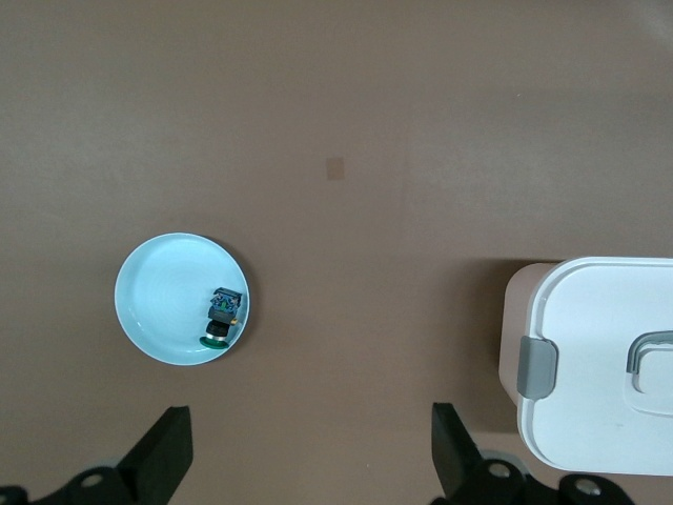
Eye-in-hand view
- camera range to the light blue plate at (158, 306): 22.6 inches
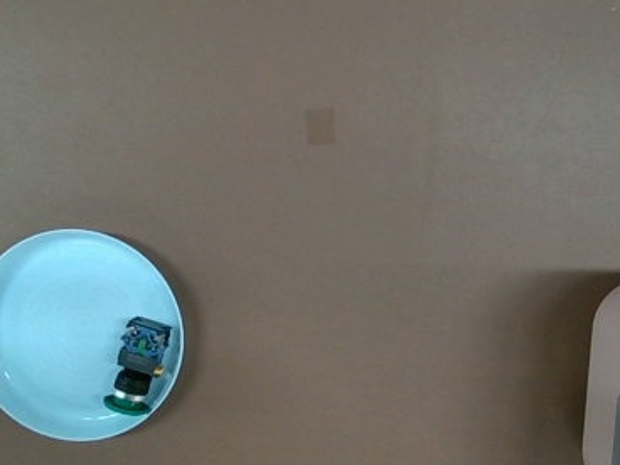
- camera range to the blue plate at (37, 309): 22.6 inches
